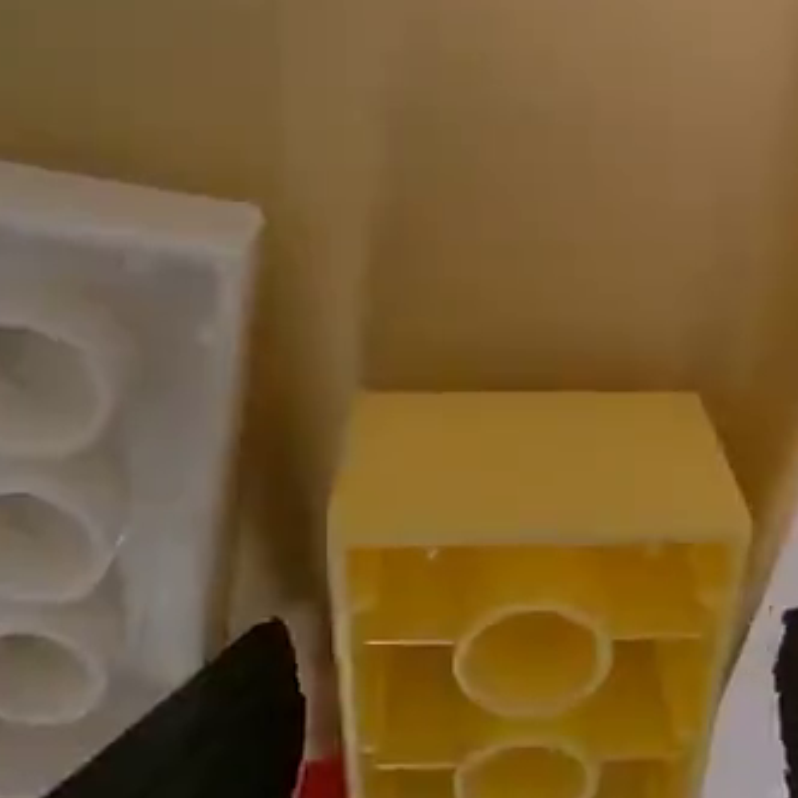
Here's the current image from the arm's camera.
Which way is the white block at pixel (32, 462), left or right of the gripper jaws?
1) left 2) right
1) left

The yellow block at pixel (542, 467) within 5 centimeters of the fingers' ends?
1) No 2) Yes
2) Yes

